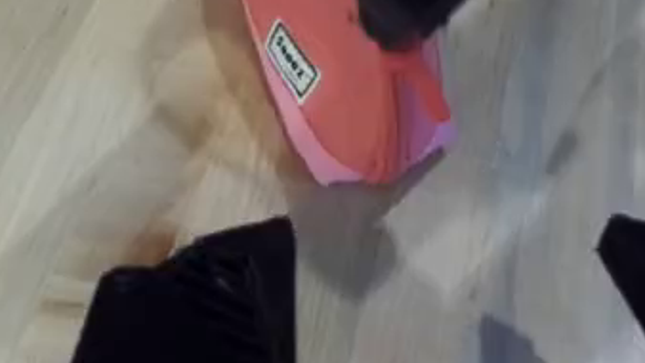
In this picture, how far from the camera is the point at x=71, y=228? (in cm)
31.4 cm
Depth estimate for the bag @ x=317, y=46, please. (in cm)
30.5 cm
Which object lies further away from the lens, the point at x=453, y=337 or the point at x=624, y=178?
The point at x=624, y=178
